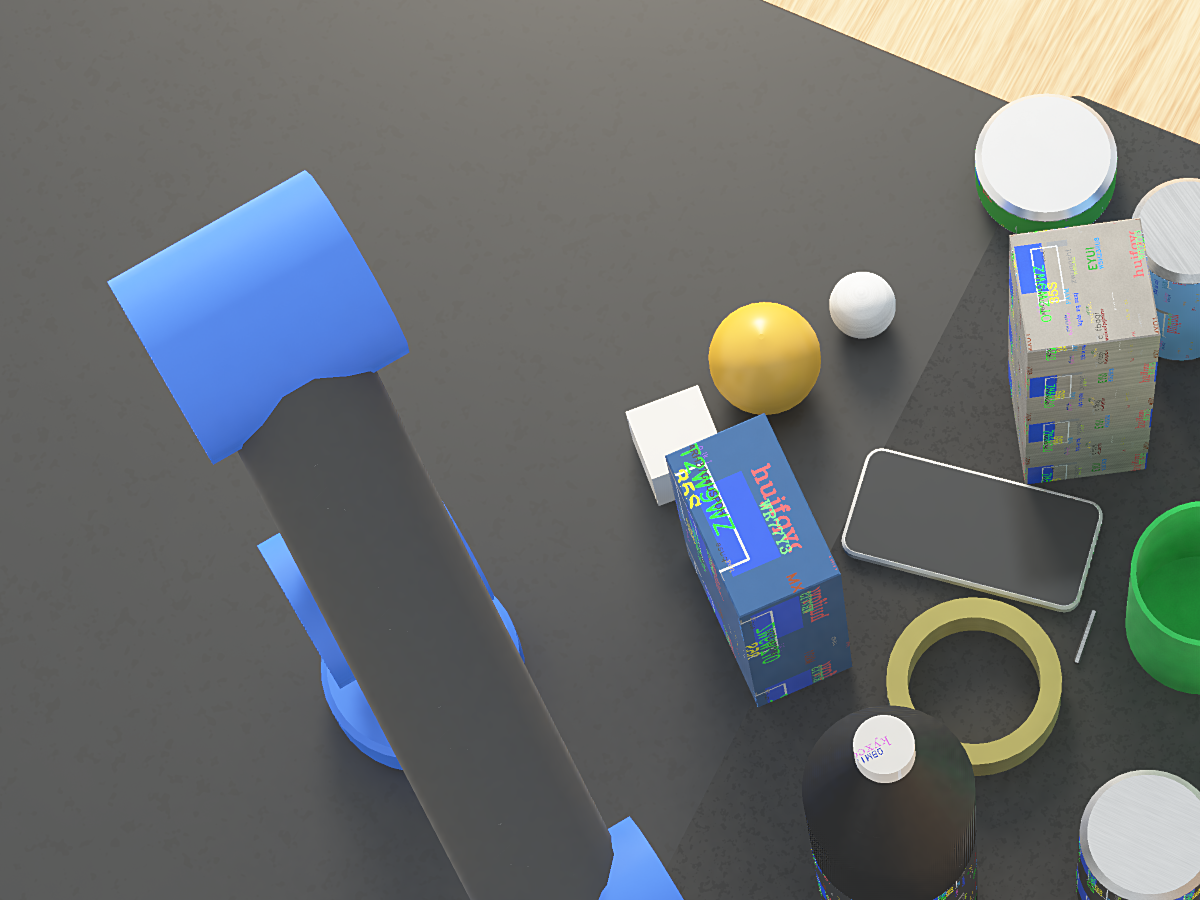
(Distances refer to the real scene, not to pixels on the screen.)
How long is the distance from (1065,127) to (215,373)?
825mm

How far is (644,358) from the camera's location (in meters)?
2.179

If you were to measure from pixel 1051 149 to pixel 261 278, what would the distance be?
0.796 metres

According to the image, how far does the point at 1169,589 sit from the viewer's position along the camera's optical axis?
208.7 centimetres

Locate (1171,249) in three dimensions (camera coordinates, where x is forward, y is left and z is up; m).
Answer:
(2.036, -0.323, 0.113)

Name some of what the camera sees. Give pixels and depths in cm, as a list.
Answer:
- ball [862,305]: 213.5 cm
- box [761,559]: 194.8 cm

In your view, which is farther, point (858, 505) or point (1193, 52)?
point (1193, 52)

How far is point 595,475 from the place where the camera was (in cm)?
215.5

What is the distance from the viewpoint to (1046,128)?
7.109 feet

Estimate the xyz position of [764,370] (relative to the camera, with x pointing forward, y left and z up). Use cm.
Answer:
(210.2, -9.6, 4.6)

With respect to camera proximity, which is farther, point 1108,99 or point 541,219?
point 1108,99

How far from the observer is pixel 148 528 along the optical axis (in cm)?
217.2

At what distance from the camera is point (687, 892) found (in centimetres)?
205.6

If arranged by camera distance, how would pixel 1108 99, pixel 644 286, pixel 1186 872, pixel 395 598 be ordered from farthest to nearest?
pixel 1108 99, pixel 644 286, pixel 1186 872, pixel 395 598

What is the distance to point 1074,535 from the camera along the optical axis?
2101 millimetres

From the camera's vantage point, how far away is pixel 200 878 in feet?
6.857

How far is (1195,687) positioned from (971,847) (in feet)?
0.800

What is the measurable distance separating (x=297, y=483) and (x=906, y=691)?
2.078 ft
